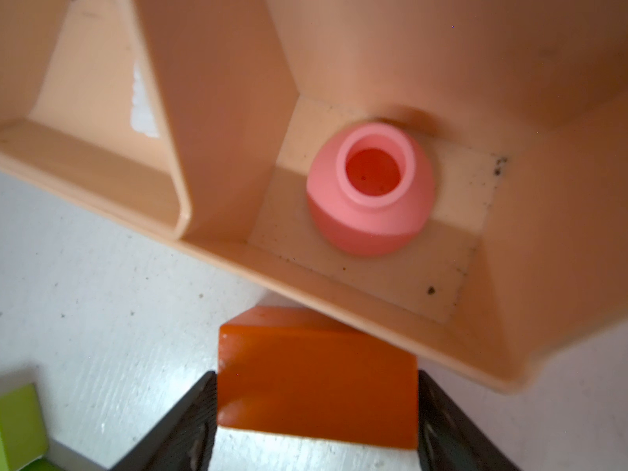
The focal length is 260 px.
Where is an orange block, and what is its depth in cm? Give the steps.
Location: (316, 392)
Edge pixels: (218, 362), (418, 387)
Size in pixels = √((418 - 218)² + (387 - 362)²) = 202 px
Physical size ≈ 5.8 cm
Distance = focal length · physical size / size in pixels = 260 · 5.8 / 202 = 7.5 cm
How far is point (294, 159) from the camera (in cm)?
10.1
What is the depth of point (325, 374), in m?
0.075
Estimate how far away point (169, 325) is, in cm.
11.8
